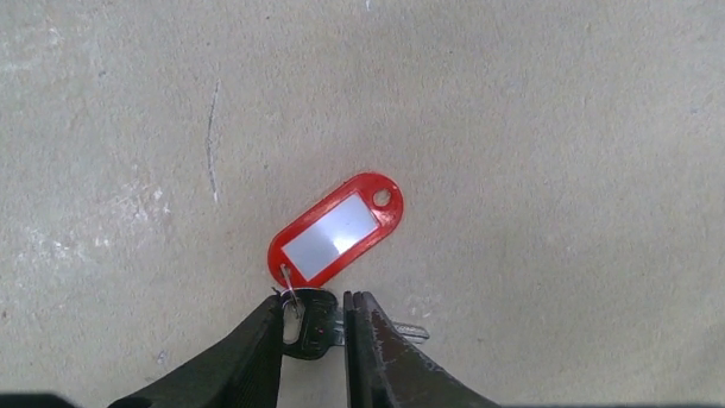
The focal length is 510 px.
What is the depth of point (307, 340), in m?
0.17
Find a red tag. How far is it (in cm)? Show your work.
Location: (348, 223)
Edges: (274, 278), (396, 185)
Span in pixels = √((396 − 274)² + (278 − 185)²) = 153 px
Actual span ≈ 5.0 cm
Distance from the camera = focal length × actual span / span in pixels = 510 × 5.0 / 153 = 16.7 cm
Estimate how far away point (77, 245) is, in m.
0.15
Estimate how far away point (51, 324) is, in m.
0.15
